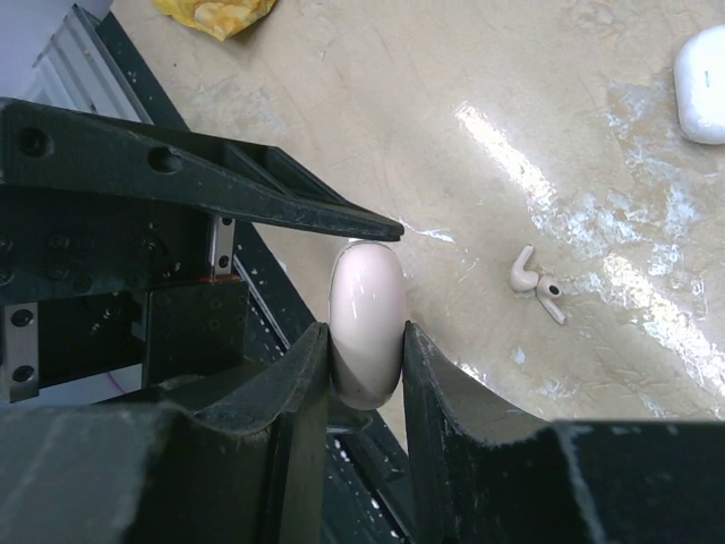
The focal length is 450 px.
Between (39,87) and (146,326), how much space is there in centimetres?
56.3

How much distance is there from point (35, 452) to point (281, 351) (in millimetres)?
346

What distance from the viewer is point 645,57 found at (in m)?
0.28

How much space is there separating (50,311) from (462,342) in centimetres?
23.9

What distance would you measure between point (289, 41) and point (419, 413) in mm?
403

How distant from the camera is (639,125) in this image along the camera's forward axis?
280 millimetres

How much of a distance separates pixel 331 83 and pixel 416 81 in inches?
3.05

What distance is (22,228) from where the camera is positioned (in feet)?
0.43

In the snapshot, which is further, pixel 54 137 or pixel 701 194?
pixel 701 194

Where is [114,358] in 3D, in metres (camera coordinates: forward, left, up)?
(0.181, 0.105, -0.033)

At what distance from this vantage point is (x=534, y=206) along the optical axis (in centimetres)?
30.1

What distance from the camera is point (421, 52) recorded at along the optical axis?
0.35 m

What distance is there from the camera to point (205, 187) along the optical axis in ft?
0.46

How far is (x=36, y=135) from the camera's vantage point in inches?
4.62

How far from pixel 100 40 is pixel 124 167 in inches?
20.70

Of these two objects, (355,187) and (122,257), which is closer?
(122,257)

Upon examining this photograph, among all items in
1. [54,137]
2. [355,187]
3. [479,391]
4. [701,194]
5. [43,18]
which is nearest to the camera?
[479,391]

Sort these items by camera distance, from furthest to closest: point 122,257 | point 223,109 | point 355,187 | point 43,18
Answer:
1. point 43,18
2. point 223,109
3. point 355,187
4. point 122,257

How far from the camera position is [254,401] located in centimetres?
8.1

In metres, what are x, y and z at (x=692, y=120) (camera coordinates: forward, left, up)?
(0.253, -0.185, 0.091)

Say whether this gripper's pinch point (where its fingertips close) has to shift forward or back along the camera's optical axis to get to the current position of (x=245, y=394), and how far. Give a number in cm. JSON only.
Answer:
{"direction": "back", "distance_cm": 6.4}

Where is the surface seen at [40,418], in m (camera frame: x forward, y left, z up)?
(0.034, 0.025, -0.011)

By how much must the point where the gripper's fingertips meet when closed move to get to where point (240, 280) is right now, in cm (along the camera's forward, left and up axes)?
(6.0, 6.0, 1.7)

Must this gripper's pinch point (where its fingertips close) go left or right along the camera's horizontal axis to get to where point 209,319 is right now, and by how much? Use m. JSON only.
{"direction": "left", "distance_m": 0.070}

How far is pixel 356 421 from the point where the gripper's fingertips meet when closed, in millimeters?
43

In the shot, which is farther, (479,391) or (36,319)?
(36,319)

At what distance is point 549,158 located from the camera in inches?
11.81
